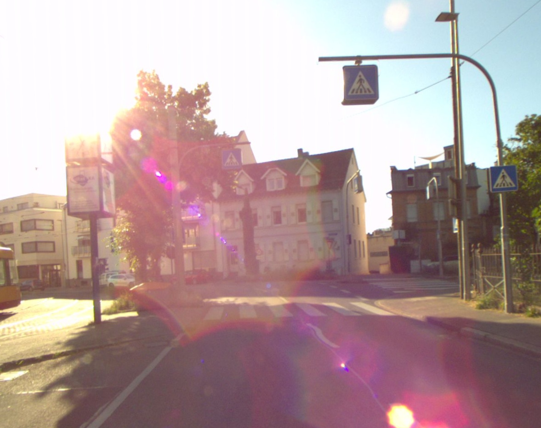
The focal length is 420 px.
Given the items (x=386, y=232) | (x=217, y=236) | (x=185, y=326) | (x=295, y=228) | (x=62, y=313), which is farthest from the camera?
(x=386, y=232)

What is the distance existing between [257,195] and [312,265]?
9.40m

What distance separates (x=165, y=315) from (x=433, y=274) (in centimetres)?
2261

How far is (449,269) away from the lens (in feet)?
99.2

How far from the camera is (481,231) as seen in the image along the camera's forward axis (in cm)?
4189

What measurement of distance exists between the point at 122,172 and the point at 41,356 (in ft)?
41.9

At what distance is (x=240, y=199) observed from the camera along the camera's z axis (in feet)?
143

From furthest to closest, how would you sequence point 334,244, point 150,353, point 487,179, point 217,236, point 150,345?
point 217,236, point 334,244, point 487,179, point 150,345, point 150,353

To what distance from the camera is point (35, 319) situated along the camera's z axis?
1602cm

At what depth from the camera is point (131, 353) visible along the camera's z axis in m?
7.87

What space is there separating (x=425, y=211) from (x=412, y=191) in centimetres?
245

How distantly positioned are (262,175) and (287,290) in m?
25.6

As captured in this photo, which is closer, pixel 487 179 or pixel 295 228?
pixel 487 179

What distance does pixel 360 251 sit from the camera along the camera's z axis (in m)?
46.3

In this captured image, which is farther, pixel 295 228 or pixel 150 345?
pixel 295 228

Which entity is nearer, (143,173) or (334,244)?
(143,173)

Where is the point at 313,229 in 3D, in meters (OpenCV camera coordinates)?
(4.05, 1.58, 40.80)

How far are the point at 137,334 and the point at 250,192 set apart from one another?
3344 cm

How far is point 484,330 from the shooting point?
8872mm

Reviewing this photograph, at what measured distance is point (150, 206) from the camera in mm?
21814

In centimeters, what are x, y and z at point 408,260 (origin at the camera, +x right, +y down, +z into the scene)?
(1344, 471, 4143)

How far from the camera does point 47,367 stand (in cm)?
697

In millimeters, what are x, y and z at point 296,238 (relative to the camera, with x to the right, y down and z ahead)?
(2410, 2547, 41354)
